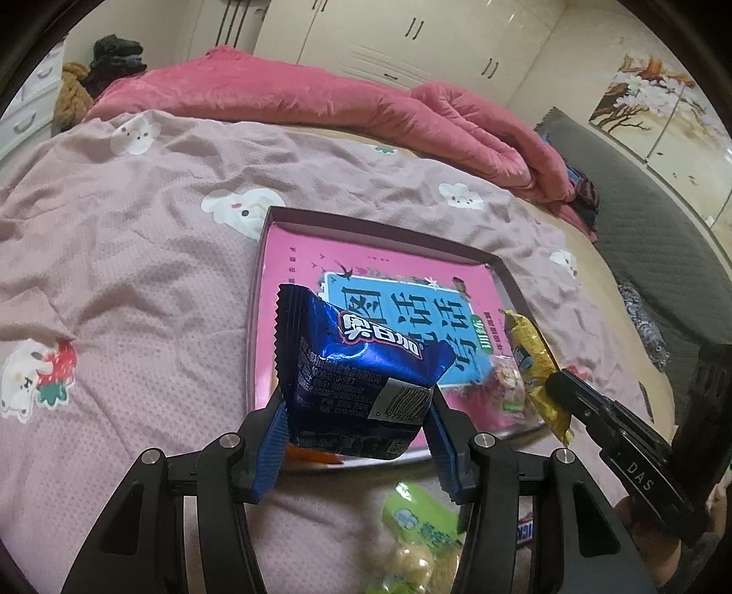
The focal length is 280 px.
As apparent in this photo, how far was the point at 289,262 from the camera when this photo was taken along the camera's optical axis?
248 mm

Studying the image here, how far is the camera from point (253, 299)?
0.613 feet

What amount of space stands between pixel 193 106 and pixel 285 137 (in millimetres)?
236

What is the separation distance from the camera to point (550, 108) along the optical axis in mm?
1638

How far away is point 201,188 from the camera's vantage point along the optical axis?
0.255 m

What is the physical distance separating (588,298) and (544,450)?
1.424ft

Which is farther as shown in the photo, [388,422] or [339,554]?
[339,554]

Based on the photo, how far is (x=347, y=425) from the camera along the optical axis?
100mm

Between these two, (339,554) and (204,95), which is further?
(204,95)

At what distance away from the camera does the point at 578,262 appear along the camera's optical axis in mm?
704

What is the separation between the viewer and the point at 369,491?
0.518 feet

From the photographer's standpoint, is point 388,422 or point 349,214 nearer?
point 388,422

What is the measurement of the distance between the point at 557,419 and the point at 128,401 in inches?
10.92

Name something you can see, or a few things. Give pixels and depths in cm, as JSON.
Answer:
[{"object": "green packet", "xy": [421, 521], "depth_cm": 15.1}, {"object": "shallow dark tray", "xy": [270, 220], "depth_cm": 24.9}, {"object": "blue snack packet", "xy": [357, 366], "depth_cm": 8.9}]

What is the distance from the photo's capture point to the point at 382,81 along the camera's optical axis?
1.837 m

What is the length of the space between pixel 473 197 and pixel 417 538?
0.529 metres

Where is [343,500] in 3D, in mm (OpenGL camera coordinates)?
(-10, -116, -147)

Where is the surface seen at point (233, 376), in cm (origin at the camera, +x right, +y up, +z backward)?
(-8.5, -4.3, -17.3)
